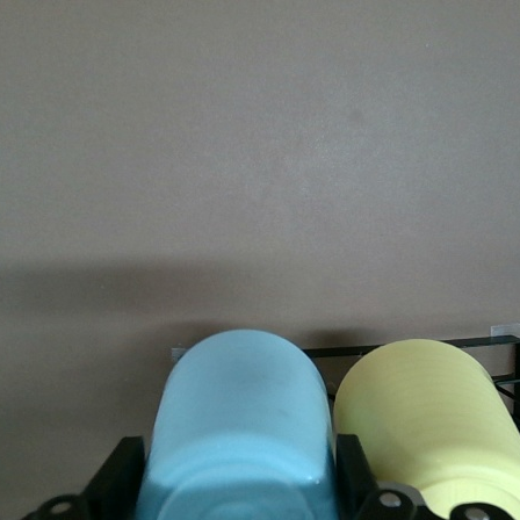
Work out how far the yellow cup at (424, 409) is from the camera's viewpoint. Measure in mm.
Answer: Approximately 159 mm.
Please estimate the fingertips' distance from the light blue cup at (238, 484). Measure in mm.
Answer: Approximately 45 mm.
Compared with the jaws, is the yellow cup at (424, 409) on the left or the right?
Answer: Right.
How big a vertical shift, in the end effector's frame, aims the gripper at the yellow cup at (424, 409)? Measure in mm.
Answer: Up: 18 mm.
